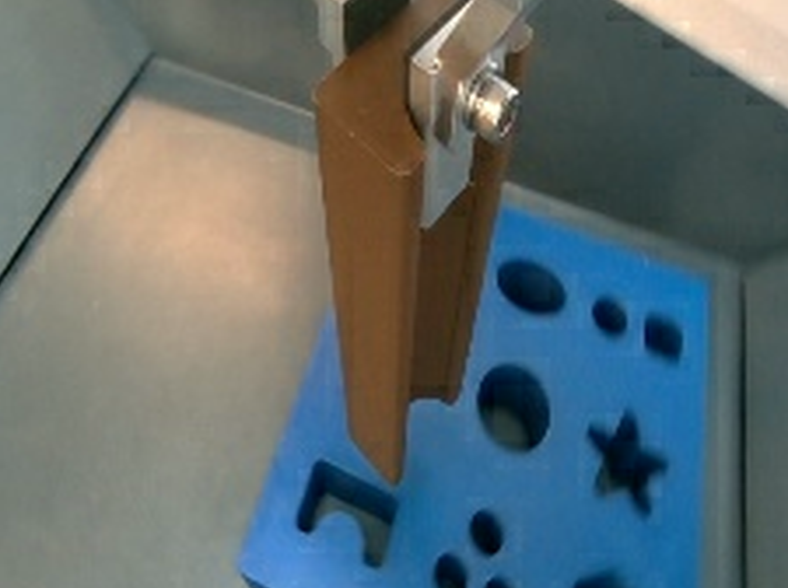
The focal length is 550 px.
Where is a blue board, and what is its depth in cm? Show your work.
Pixel: (537, 554)
Edge pixels: (278, 458), (701, 471)
Apparent size = sqrt((701 - 278)**2 + (471 - 458)**2) = 423 px
Actual size ~ 24.0 cm
Distance = focal length * actual size / apparent size = 550 * 24.0 / 423 = 31.2 cm
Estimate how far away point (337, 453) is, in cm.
31.2
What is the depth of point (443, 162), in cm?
12.5
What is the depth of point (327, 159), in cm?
13.0
